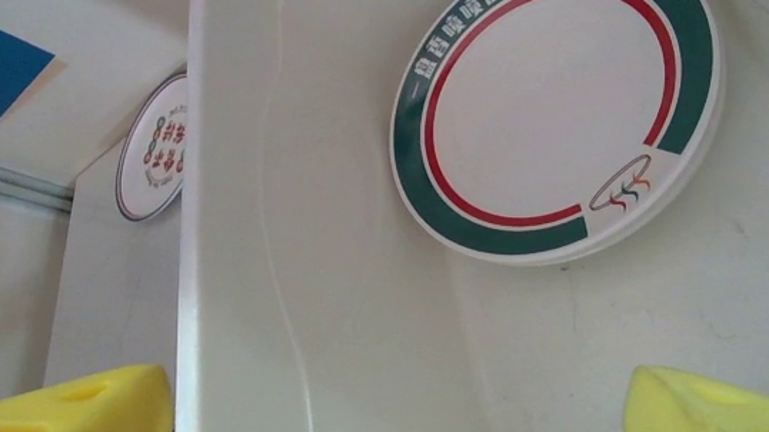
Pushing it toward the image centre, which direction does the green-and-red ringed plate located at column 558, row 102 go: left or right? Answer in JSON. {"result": "left"}
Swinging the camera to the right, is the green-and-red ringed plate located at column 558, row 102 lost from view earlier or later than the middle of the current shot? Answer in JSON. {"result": "later"}
